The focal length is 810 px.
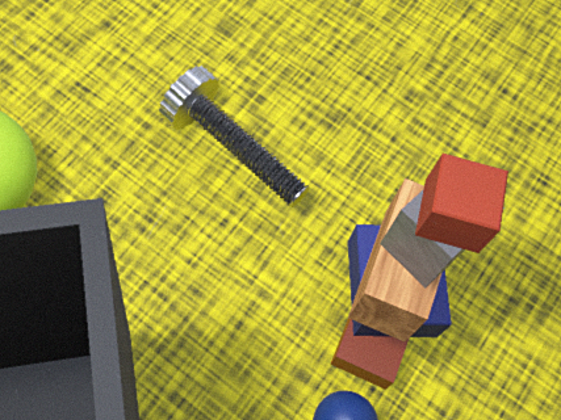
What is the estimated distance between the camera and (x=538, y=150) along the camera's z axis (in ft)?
2.029

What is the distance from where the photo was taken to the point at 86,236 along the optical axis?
0.320 meters

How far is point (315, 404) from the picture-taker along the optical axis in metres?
0.525

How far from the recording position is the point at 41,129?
57.8 centimetres

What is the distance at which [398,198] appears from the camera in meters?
0.473

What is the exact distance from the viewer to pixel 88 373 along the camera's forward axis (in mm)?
512
